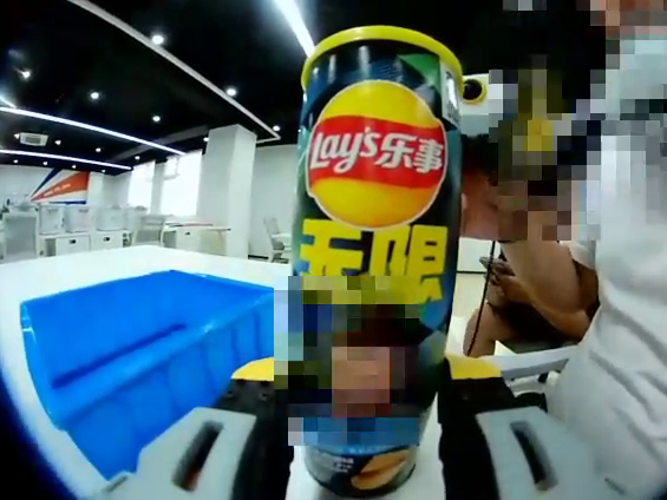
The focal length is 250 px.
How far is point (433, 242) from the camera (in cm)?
7.0
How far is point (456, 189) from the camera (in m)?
0.074
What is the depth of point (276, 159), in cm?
461.3
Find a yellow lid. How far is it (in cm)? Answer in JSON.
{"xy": [371, 32], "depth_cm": 6.0}
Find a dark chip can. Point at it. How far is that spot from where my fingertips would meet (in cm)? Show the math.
Where the fingertips would meet: at (361, 335), depth ≈ 12.4 cm
Dark chip can: at (378, 197), depth ≈ 6.5 cm
Forward = object depth − fingertip depth = 6.5 − 12.4 = -5.9 cm
Right of the fingertips ≈ 0.6 cm
Down from the fingertips ≈ -6.2 cm
Straight-line distance = √(forward² + right² + down²) = √((-5.9)² + 0.6² + (-6.2)²) = 8.6 cm
